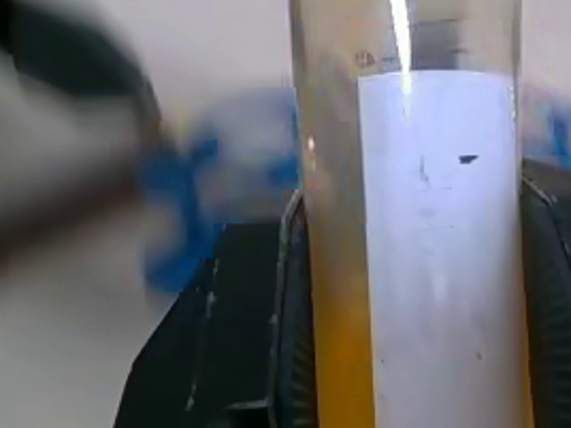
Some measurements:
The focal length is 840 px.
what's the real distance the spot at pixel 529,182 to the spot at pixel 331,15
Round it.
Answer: ~3 centimetres
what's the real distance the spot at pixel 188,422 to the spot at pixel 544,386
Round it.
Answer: ~4 centimetres
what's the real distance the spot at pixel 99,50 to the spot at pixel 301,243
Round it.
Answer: ~14 centimetres
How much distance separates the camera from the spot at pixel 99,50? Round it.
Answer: ~22 centimetres
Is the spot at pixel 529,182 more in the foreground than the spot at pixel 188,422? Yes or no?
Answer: no
